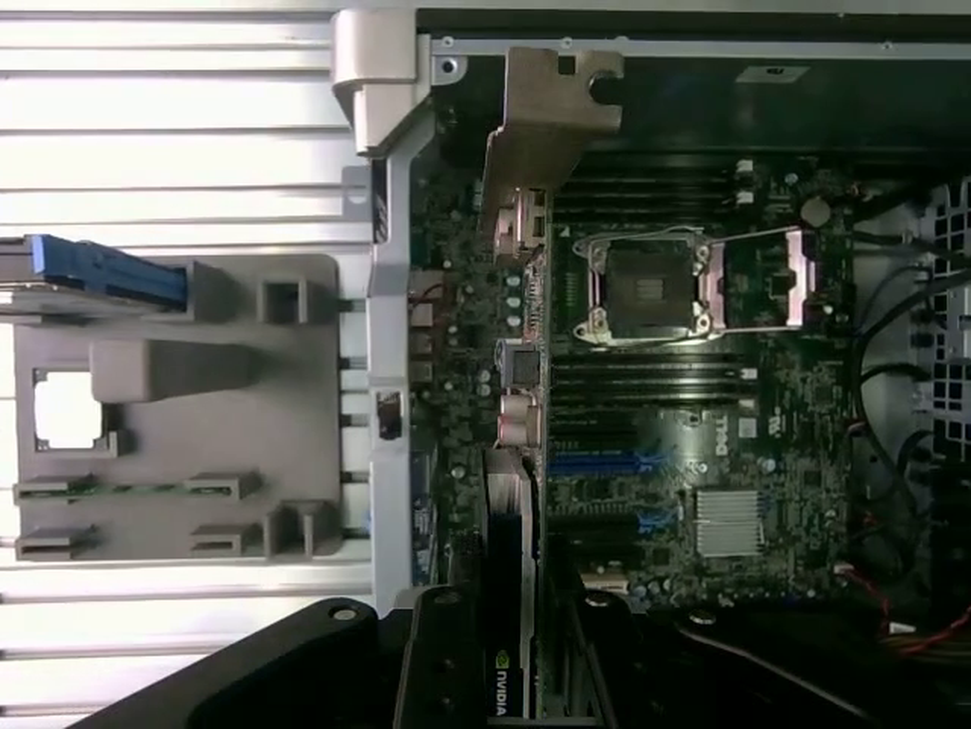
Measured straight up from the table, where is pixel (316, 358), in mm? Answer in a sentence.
Pixel (316, 358) is 0 mm above the table.
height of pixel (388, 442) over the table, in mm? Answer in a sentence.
Pixel (388, 442) is 166 mm above the table.
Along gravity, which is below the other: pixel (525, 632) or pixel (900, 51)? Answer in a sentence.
Of pixel (525, 632) and pixel (900, 51), pixel (900, 51) is lower.
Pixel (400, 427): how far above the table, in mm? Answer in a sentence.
Relative to the table, the height of pixel (400, 427) is 165 mm.
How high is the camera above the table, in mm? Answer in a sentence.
The camera is 416 mm above the table.
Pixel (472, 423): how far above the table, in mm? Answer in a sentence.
Pixel (472, 423) is 16 mm above the table.
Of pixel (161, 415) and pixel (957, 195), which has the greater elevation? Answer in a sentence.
Of pixel (161, 415) and pixel (957, 195), pixel (957, 195) is higher.
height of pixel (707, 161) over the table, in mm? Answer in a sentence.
Relative to the table, the height of pixel (707, 161) is 19 mm.
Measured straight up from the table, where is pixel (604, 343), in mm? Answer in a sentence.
Measured up from the table, pixel (604, 343) is at 17 mm.
